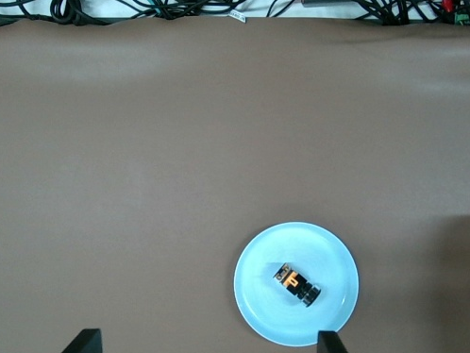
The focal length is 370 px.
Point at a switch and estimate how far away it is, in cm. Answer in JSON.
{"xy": [296, 284], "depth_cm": 52.5}
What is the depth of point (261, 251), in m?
0.562
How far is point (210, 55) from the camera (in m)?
0.585
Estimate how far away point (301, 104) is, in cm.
57.6
